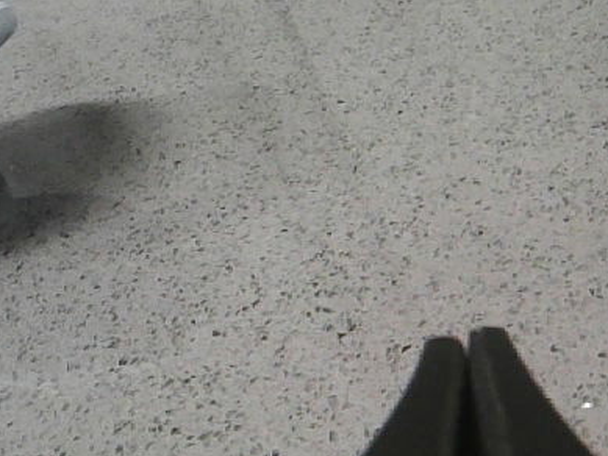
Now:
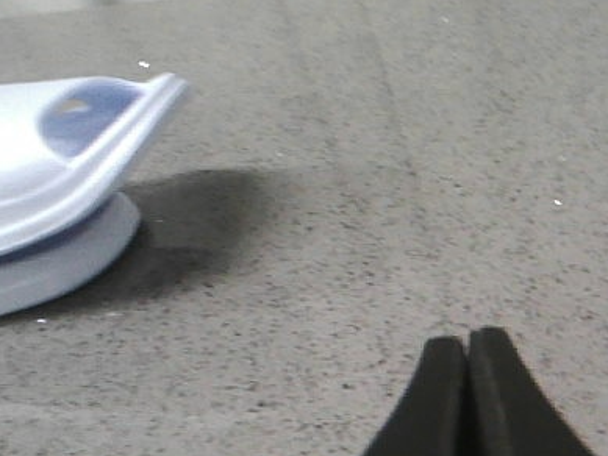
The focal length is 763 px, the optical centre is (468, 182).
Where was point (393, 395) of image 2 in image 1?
[268, 339]
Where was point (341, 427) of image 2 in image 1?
[210, 378]
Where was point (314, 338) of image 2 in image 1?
[182, 283]
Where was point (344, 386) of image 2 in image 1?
[214, 333]
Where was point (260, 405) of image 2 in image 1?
[121, 363]
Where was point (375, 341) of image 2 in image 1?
[249, 280]
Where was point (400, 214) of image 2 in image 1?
[278, 138]
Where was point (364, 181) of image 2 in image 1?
[239, 105]
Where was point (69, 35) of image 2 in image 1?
out of view
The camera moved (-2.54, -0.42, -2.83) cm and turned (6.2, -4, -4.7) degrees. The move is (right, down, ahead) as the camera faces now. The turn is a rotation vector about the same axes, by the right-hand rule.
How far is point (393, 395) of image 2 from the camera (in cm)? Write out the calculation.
Same point in image 1: (268, 339)
Lens distortion: small
With the camera's turn undone = (268, 339) rotated by (-6.2, 4, 4.7) degrees = (304, 409)
Disparity in x = 304 - 393 = -89 px
Pixels from centre = 304 - 468 = -164 px
Depth = (focal length * move right - pixels from centre * move ahead) / disparity = (763 * (-2.54) - (-164) * (-2.83)) / (-89) = (-1938.02 - 464.12) / (-89) = -2402.14 / (-89) = 27.0 cm
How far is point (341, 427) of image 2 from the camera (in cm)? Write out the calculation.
Same point in image 1: (210, 378)
Lens distortion: small
With the camera's turn undone = (210, 378) rotated by (-6.2, 4, 4.7) degrees = (242, 443)
Disparity in x = 242 - 341 = -99 px
Pixels from centre = 242 - 468 = -226 px
Depth = (focal length * move right - pixels from centre * move ahead) / disparity = (763 * (-2.54) - (-226) * (-2.83)) / (-99) = (-1938.02 - 639.58) / (-99) = -2577.6 / (-99) = 26.0 cm
